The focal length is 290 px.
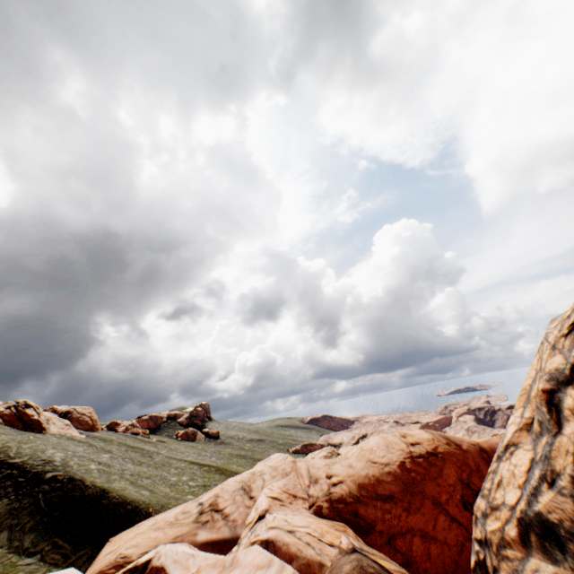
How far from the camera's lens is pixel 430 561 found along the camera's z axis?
43.1 ft

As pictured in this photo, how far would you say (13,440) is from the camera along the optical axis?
1251 inches

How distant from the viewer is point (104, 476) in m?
29.4

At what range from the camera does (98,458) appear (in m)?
46.6

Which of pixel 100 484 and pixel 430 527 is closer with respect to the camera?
pixel 430 527

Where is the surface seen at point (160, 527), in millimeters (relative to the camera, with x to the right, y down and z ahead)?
(-6754, 12907, 15383)

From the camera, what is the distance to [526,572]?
25.9ft

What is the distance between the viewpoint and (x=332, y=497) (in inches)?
598

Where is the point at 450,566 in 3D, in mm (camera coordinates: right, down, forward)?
(7432, 12685, 13031)

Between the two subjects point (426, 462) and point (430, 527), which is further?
point (426, 462)

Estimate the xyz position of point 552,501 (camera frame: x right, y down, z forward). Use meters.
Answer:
(7.12, 5.77, 7.71)

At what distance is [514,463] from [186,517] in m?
15.9

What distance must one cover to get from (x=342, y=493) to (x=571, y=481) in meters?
10.8

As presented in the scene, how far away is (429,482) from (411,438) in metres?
2.69

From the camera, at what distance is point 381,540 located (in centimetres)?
1371

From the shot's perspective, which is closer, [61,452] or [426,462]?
[426,462]

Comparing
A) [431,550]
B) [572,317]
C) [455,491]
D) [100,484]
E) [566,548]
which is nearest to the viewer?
[566,548]

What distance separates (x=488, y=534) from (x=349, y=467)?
330 inches

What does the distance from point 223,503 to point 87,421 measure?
6740cm

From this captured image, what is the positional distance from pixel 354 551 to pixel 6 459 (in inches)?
1438

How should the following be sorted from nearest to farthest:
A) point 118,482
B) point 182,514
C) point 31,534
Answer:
point 182,514 → point 31,534 → point 118,482

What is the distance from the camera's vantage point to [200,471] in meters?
56.4

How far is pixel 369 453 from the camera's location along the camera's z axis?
55.7 ft
